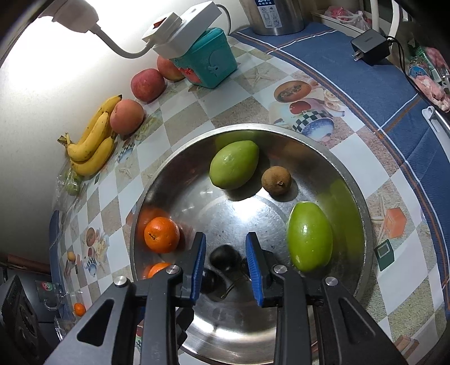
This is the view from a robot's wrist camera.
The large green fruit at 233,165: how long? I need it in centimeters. approximately 5.4cm
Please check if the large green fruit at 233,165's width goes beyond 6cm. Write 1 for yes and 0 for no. 0
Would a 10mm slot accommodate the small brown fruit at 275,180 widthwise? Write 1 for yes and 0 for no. 0
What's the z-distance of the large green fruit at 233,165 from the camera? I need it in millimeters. approximately 151mm
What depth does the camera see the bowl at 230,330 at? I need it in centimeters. approximately 13.5cm
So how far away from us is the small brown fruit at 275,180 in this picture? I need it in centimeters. approximately 14.1cm
